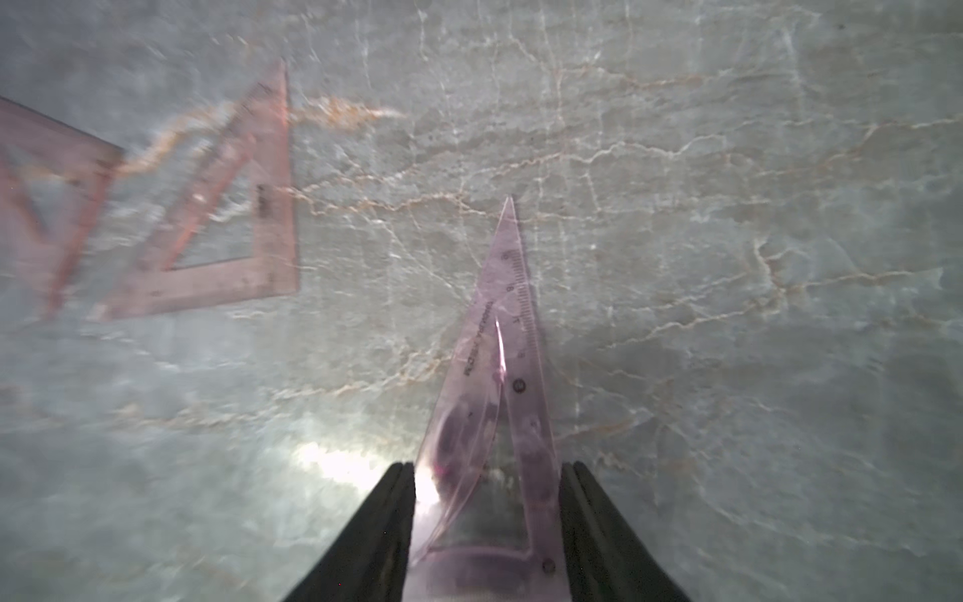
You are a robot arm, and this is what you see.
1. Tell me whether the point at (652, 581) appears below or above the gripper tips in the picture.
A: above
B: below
B
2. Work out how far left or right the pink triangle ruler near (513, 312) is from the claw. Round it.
1 centimeter right.
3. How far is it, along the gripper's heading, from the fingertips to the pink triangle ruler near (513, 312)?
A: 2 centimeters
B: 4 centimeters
B
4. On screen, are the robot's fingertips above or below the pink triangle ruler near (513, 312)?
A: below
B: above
A
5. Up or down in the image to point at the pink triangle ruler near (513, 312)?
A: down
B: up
B
